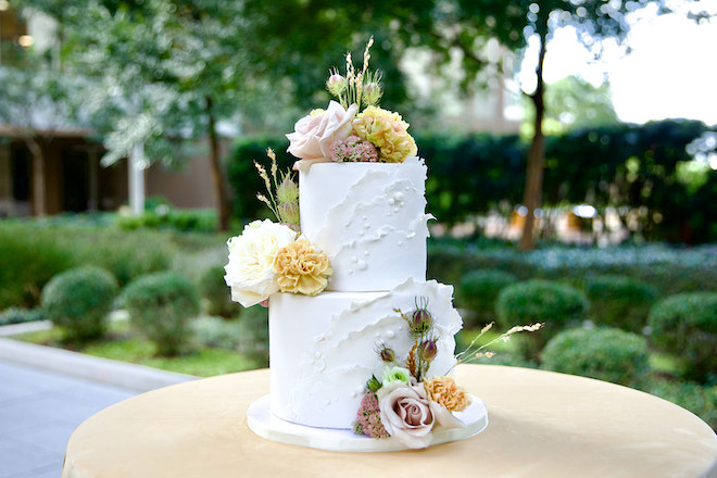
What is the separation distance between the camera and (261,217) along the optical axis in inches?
560

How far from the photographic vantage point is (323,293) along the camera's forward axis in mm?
2402

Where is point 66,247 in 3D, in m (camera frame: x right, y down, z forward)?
(-4.41, 0.12, 10.55)

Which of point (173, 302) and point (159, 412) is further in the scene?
point (173, 302)

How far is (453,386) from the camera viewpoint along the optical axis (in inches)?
86.0

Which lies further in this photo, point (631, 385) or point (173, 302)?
point (173, 302)

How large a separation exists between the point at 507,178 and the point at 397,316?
9.80 metres

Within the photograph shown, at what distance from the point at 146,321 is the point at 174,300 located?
14.9 inches

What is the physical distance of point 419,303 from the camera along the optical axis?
2.40 meters

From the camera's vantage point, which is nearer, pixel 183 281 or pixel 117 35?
pixel 183 281

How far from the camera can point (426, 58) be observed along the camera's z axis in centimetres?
2389

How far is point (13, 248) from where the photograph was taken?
982 centimetres

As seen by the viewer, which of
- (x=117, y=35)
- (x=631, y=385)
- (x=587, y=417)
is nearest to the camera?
(x=587, y=417)

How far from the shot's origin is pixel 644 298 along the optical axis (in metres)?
7.29

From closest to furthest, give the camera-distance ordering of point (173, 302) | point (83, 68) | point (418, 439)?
point (418, 439) < point (173, 302) < point (83, 68)

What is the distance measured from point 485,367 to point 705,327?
360cm

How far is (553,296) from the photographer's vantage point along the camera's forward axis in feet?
22.5

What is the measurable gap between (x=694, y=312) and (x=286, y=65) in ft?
19.5

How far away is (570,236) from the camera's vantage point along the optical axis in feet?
37.4

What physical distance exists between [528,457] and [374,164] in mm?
1060

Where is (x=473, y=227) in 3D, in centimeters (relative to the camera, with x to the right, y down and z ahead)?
(201, -20, 1224)

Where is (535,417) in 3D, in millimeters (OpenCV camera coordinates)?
(640, 648, 2527)

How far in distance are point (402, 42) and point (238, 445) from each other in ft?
27.2
